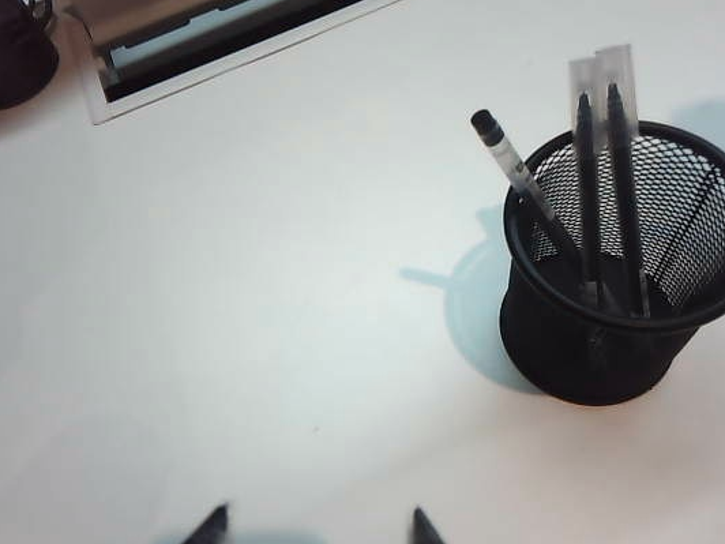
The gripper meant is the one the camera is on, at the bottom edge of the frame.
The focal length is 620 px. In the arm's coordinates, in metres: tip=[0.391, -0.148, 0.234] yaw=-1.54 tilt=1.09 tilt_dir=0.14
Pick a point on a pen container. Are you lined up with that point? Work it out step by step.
Pen container: pixel (634, 263)
Spot straight below the gripper: below the picture
Offset right in the picture ≈ 0.090 m
Offset up in the picture ≈ 0.125 m
Picture right, in the arm's axes = (cos(yaw), sin(yaw)) = (cos(-1.54), sin(-1.54)) = (0.031, -1.000)
Picture up, in the arm's axes = (-sin(yaw), cos(yaw)) = (1.000, 0.031)
Move = offset right × picture right + offset up × picture up = 0.090 × (0.031, -1.000) + 0.125 × (1.000, 0.031) = (0.128, -0.086) m
Goal = tip + move = (0.391, -0.148) + (0.128, -0.086) = (0.519, -0.234) m
Distance to move = √(0.128² + (-0.086)²) = 0.154 m
Lined up (within 0.02 m)? 0.154 ≥ 0.02, so no
